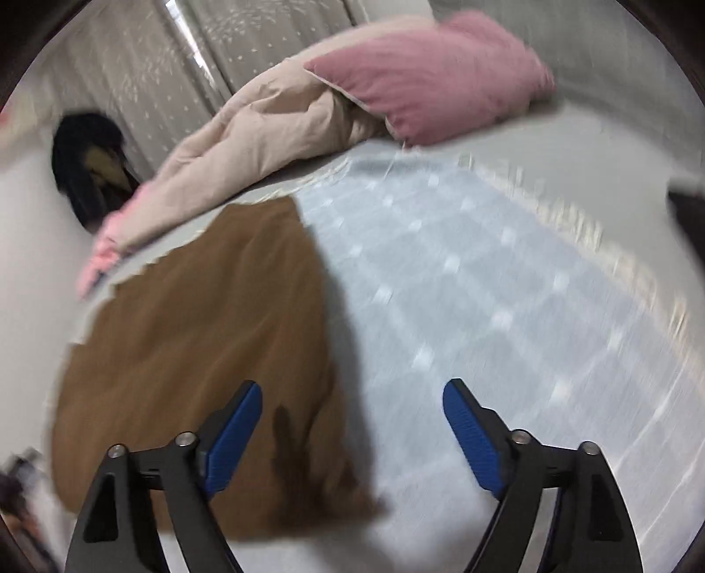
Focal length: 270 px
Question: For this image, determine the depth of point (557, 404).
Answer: 5.0 inches

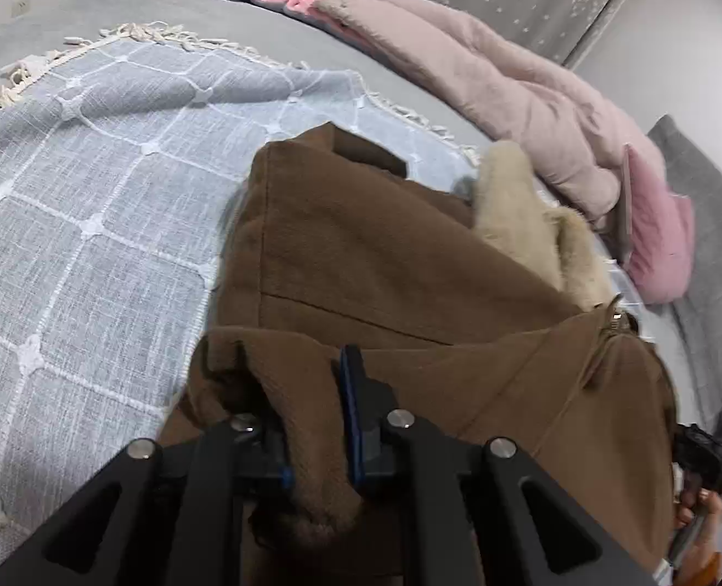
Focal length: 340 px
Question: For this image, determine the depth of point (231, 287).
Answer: 4.9 inches

